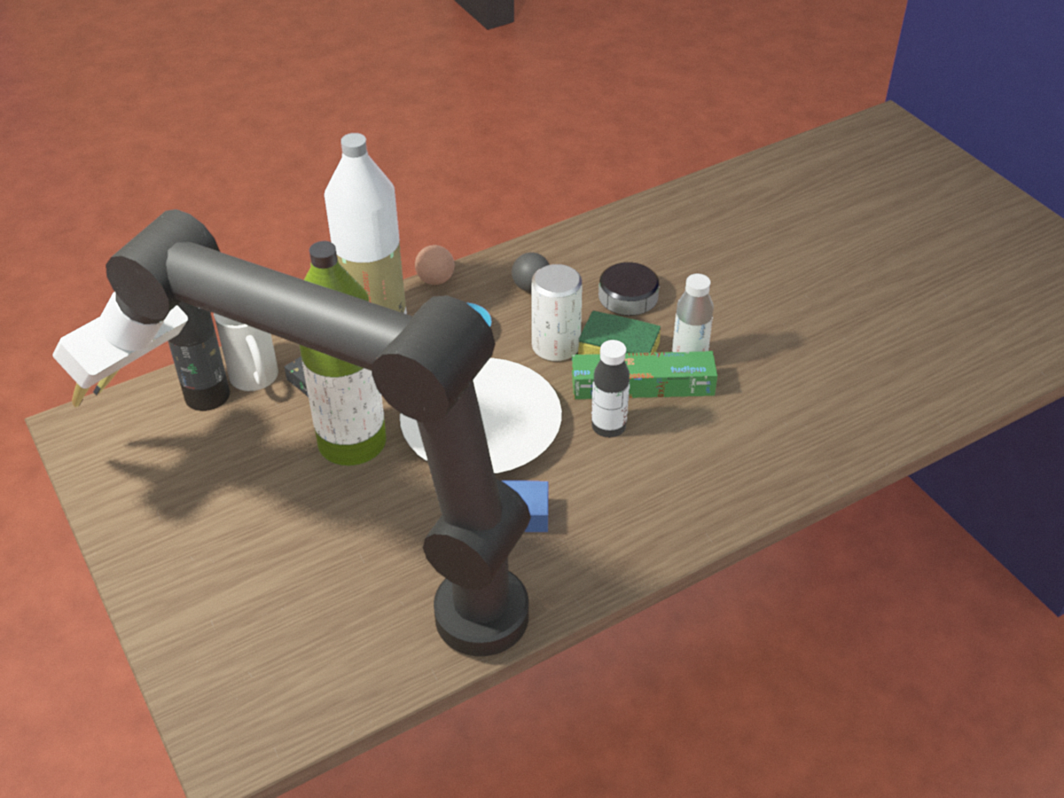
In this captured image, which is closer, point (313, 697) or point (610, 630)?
point (313, 697)

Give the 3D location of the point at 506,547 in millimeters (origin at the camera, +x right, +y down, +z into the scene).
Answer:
(-26, 152, 1299)

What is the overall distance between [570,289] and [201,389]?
1.619 ft

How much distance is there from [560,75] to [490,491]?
2.558m

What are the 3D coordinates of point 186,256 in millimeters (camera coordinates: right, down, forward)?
(-351, -145, 1288)

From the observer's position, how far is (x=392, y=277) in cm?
167.3

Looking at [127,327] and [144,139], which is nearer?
[127,327]

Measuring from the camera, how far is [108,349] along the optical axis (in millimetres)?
1399

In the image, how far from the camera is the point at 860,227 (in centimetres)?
193.3

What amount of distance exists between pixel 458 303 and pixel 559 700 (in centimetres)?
119.3

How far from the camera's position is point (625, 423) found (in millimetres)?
1627

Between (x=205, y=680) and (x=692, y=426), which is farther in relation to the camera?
(x=692, y=426)

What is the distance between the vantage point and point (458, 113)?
3473 millimetres

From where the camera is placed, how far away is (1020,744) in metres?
2.121

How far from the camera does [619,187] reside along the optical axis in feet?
10.592

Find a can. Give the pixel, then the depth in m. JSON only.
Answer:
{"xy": [556, 312], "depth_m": 1.659}

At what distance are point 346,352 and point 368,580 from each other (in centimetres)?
38.0

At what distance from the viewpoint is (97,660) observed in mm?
2243

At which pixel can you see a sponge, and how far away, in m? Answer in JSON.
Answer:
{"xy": [620, 331], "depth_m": 1.721}
